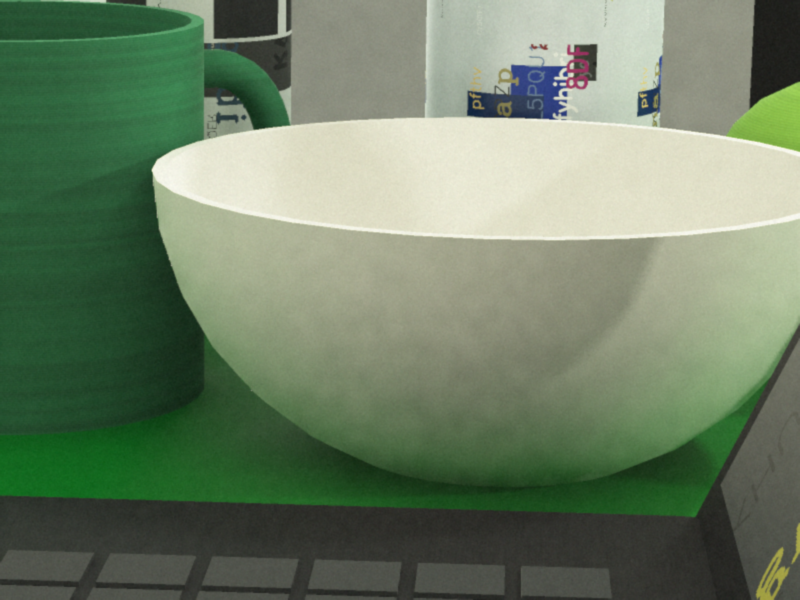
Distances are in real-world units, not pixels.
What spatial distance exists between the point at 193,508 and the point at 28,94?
0.404 feet

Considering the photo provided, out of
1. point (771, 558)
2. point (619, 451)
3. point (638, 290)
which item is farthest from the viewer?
point (619, 451)

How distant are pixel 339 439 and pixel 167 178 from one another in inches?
2.74

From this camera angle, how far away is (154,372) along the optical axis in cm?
59.0

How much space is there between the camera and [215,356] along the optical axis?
0.652 m

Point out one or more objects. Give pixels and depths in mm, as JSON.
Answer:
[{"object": "bowl", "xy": [490, 312], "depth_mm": 489}]

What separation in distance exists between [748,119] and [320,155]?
114 millimetres

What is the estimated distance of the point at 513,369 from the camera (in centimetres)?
49.7

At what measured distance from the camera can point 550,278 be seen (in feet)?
1.595

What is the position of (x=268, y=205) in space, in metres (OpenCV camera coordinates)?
(-0.033, -0.024, 0.611)

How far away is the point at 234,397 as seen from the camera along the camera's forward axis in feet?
2.007

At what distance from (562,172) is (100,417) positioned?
0.457 feet

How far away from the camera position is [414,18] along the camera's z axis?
3.552 metres

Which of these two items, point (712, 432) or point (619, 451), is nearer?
point (619, 451)

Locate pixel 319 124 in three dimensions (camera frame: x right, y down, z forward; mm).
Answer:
(-20, -45, 623)

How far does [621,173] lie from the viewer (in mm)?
630

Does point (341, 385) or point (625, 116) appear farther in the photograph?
point (625, 116)

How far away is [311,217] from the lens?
621mm
